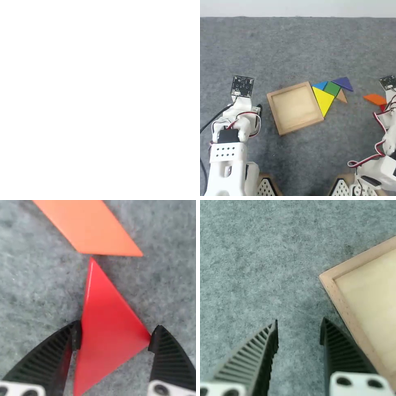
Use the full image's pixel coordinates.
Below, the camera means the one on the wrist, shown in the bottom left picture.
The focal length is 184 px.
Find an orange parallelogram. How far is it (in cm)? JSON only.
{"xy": [89, 226], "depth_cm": 9.4}
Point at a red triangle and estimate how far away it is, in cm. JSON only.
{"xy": [107, 323], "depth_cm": 11.2}
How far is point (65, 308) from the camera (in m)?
0.12
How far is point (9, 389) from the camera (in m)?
0.07
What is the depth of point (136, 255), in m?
0.10
